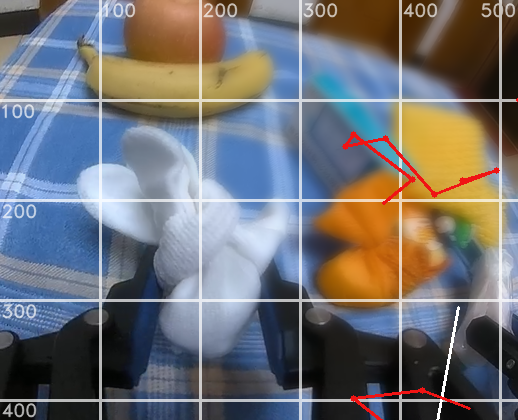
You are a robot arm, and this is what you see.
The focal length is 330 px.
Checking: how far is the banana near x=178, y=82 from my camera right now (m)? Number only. 0.177
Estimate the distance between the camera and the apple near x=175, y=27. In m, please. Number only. 0.179
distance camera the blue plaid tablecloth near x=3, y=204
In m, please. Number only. 0.129
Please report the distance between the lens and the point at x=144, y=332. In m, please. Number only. 0.079
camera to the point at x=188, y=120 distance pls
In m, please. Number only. 0.203
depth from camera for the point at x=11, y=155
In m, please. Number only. 0.145
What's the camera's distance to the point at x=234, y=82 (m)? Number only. 0.196
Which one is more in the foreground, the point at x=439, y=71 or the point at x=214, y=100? point at x=214, y=100
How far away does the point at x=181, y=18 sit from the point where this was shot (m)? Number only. 0.179
